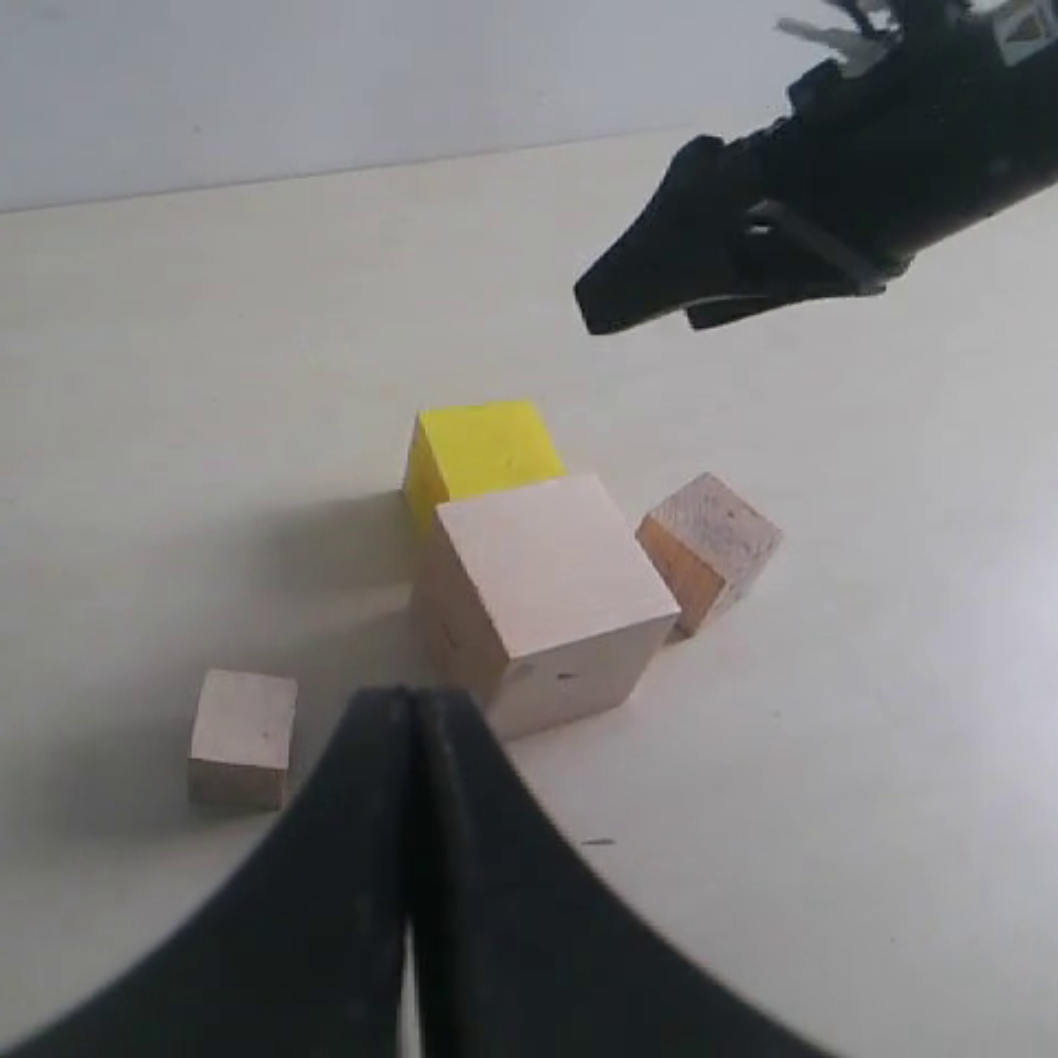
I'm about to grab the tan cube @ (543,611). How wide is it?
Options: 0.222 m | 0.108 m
0.108 m
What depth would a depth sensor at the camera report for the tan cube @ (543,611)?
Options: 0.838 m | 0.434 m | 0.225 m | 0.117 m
0.434 m
